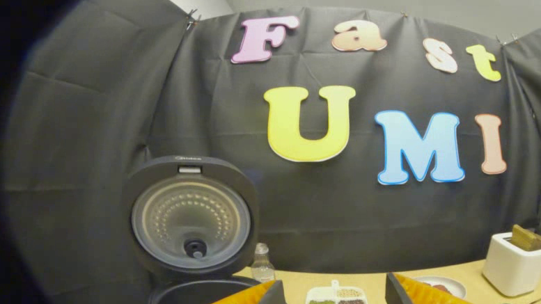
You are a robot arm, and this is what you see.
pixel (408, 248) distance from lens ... 67.1 cm
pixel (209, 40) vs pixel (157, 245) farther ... pixel (209, 40)
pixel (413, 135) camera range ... 71.2 cm
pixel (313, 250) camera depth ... 76.1 cm
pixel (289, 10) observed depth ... 92.8 cm
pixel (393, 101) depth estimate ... 74.7 cm
